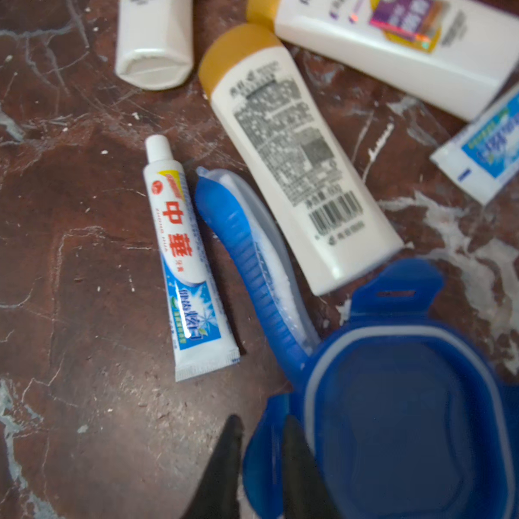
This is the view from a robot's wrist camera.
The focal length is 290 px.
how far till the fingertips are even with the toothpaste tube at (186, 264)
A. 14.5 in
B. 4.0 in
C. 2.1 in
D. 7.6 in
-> C. 2.1 in
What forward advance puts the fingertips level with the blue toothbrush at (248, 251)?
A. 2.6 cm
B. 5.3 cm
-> B. 5.3 cm
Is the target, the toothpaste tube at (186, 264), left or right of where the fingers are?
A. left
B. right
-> A. left
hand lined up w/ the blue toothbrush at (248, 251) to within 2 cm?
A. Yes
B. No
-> B. No
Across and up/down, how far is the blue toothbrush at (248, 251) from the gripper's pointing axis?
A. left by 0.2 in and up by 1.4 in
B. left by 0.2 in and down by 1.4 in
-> A. left by 0.2 in and up by 1.4 in
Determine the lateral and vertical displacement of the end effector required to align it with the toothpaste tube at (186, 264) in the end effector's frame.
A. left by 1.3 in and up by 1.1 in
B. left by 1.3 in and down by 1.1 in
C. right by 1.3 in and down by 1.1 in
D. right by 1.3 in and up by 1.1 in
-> A. left by 1.3 in and up by 1.1 in
